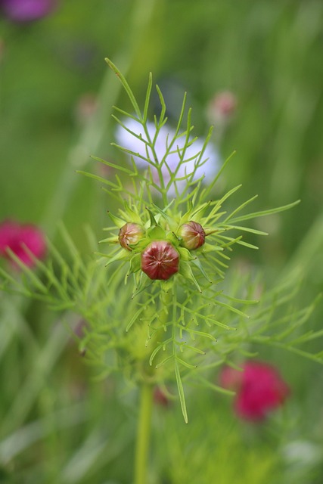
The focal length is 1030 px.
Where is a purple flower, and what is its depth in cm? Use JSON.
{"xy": [171, 156], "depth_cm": 38.3}
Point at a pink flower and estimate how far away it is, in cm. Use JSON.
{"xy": [255, 389], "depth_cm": 39.3}
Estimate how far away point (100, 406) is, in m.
0.406
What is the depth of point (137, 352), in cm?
29.6
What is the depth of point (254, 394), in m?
0.392
